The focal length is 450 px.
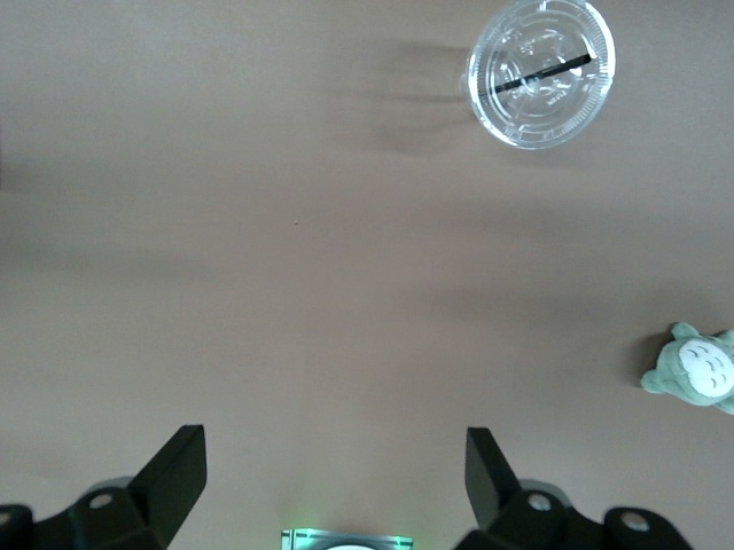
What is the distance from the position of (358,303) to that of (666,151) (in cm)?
36.4

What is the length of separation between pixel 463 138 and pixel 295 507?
1.813ft

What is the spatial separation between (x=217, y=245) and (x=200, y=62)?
0.611 feet

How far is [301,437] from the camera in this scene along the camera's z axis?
0.59m

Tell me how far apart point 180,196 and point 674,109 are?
516mm

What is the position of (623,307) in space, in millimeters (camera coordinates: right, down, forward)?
(299, 36, 520)

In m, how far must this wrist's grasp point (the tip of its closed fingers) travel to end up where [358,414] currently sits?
0.43

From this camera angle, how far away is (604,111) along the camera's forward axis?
0.44m

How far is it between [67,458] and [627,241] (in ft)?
2.54

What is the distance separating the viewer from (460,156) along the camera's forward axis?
45.8 cm

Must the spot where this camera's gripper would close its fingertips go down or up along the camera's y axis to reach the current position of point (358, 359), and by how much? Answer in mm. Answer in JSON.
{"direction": "down", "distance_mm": 42}

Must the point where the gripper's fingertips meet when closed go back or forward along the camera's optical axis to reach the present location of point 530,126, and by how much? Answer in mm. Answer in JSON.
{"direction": "forward", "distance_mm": 160}

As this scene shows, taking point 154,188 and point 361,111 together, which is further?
point 154,188

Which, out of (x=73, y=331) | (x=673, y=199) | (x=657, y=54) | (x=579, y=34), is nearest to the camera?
(x=579, y=34)

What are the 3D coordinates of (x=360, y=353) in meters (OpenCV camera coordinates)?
(-0.011, 0.094, 0.545)

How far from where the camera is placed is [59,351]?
1.796ft

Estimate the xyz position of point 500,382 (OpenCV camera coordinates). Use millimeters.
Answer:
(165, 133, 560)

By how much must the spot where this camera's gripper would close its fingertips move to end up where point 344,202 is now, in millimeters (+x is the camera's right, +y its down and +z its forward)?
(-16, -140, 312)

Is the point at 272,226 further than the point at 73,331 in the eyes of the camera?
No

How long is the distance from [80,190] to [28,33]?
0.489ft

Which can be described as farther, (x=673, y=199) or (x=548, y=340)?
(x=548, y=340)

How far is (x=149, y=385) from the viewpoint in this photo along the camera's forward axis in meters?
0.56

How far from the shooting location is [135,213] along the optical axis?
482mm

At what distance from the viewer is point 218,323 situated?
0.53 m

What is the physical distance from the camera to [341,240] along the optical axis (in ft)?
1.61

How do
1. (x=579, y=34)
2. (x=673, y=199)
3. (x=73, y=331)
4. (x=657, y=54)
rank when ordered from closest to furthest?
1. (x=579, y=34)
2. (x=657, y=54)
3. (x=673, y=199)
4. (x=73, y=331)

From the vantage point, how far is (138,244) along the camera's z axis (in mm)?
495
